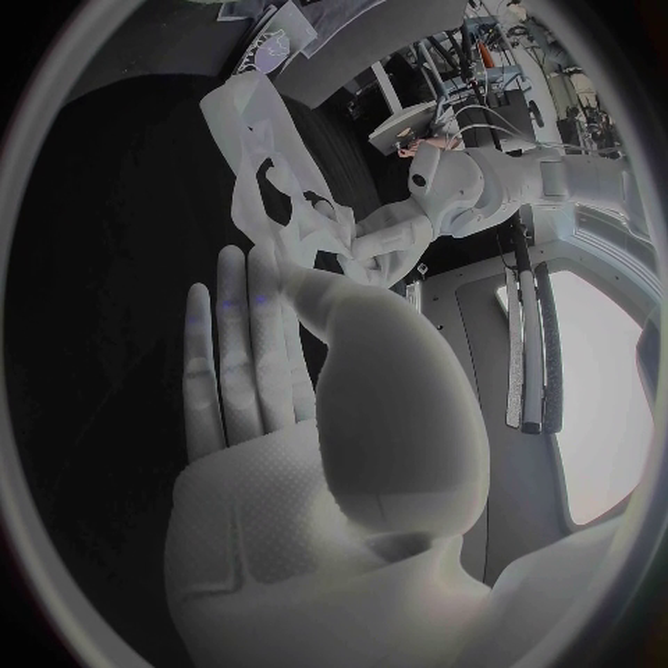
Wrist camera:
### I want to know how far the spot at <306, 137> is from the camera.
~36.9 in.

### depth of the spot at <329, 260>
~38.1 in.

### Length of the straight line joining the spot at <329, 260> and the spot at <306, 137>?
~27.8 in.

